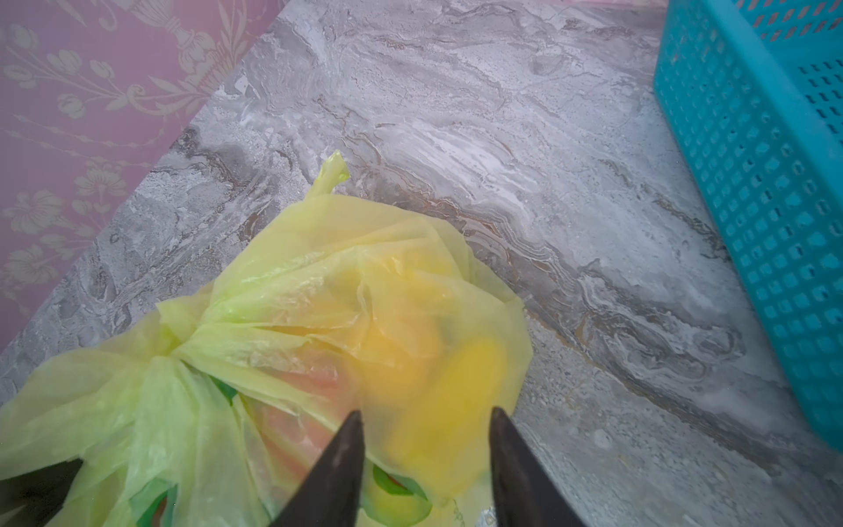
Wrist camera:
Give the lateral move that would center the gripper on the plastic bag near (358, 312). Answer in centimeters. 3.1 centimeters left
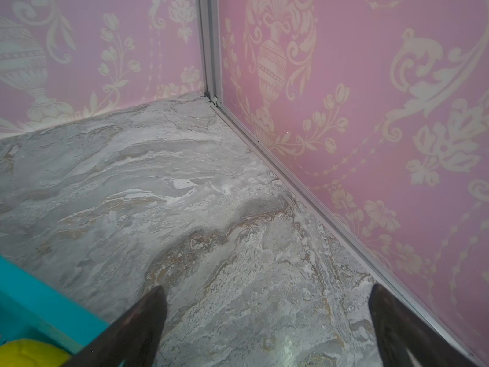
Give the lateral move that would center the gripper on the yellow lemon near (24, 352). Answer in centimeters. 18.4 centimeters left
